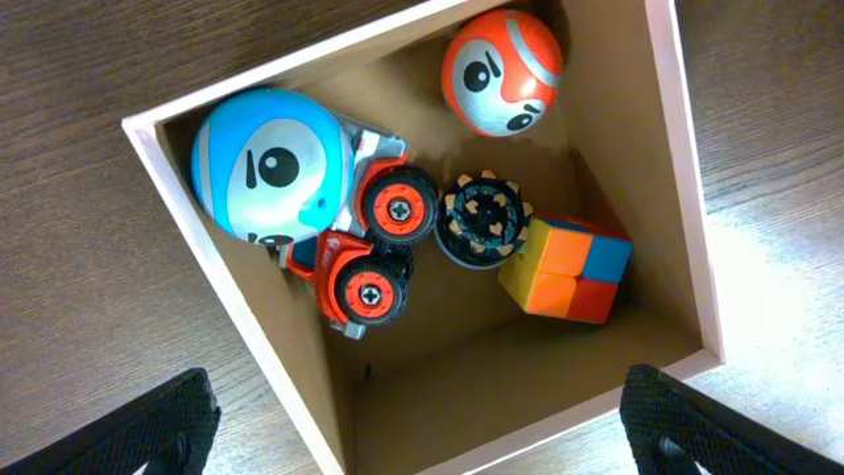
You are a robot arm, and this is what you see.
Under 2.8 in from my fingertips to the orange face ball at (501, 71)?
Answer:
No
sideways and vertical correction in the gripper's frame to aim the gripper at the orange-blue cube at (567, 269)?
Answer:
Right by 3.1 in and down by 1.7 in
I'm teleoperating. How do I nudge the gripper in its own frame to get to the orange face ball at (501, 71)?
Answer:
Right by 1.4 in, up by 2.2 in and forward by 5.2 in
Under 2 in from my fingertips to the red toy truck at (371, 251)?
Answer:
No
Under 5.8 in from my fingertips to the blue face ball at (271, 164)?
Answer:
Yes
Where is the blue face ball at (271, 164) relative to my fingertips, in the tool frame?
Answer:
Left by 2.0 in, up by 1.2 in and forward by 2.7 in
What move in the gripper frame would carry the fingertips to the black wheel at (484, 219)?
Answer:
Right by 1.3 in, down by 0.9 in and forward by 5.7 in
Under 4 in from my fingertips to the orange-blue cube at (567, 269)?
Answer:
No
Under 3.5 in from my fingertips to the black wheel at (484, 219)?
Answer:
No
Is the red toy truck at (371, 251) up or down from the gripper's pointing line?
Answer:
Down
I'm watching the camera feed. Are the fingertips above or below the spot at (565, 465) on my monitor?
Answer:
Above
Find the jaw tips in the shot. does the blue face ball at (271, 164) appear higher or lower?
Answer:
Higher
